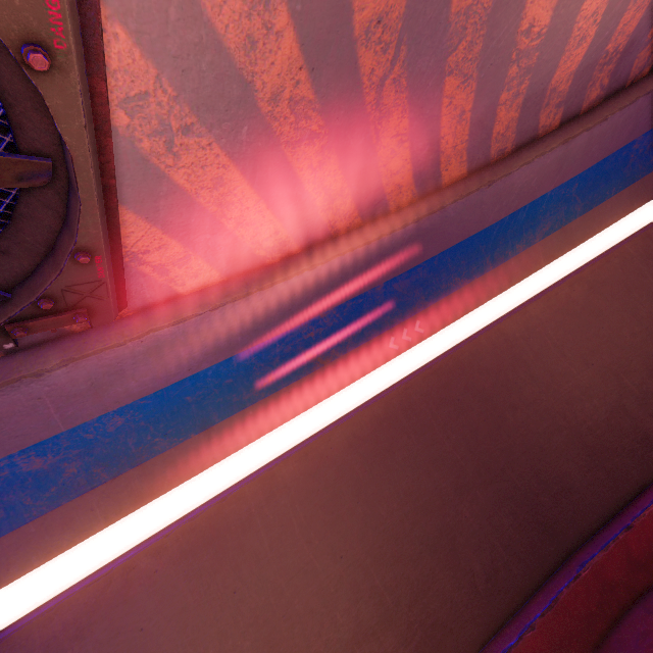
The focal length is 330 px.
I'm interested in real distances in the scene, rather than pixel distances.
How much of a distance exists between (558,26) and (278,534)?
12.8 meters

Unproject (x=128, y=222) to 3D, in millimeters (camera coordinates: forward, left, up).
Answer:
(5023, 3053, 1593)

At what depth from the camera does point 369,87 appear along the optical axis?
5410mm

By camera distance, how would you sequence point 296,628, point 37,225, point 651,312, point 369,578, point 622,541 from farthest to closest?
point 651,312 > point 622,541 > point 369,578 > point 296,628 > point 37,225

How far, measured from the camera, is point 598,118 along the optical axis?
31.9ft

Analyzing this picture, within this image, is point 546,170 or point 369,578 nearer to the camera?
point 369,578

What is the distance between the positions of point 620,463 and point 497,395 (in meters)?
4.06

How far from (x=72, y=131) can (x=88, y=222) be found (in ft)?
3.37

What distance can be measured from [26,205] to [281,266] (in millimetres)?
4550

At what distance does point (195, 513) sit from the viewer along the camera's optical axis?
7867mm

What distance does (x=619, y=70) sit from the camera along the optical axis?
923cm

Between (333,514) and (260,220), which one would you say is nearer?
(260,220)

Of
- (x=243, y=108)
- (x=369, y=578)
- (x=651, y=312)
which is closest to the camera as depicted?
(x=243, y=108)

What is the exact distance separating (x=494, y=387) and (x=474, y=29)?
9049mm

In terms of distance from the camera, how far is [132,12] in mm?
3160

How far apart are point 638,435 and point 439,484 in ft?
22.0

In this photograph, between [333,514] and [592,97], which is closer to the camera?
[333,514]

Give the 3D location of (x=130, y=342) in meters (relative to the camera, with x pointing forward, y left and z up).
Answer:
(6.15, 3.70, -0.30)

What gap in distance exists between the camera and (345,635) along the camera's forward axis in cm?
755

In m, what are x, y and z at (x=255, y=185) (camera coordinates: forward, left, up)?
(5.78, 1.26, 2.50)

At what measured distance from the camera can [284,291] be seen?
7.62 meters

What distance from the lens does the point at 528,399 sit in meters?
10.4

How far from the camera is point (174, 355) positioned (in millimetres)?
6926
